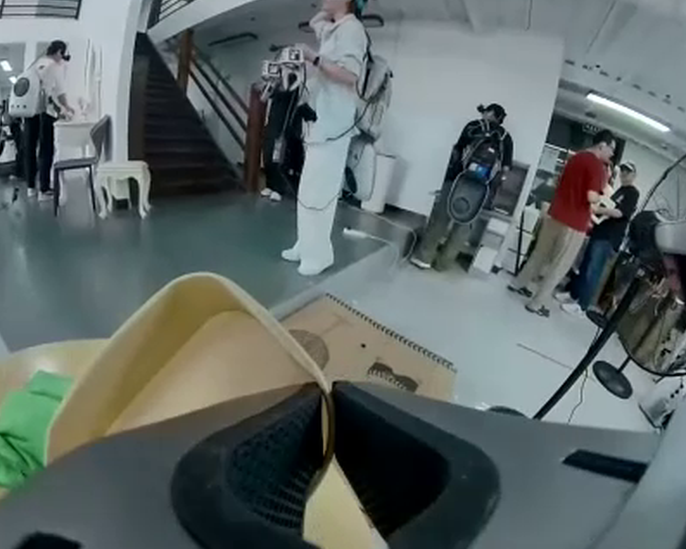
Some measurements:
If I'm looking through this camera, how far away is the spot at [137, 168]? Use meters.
About 1.612m.
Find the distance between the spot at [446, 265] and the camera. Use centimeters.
About 275.8cm.
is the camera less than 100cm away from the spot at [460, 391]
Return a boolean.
False
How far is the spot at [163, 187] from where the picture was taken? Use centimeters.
About 223.5cm.
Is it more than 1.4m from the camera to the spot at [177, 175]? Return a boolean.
True
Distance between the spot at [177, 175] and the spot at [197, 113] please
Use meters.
About 1.387m.
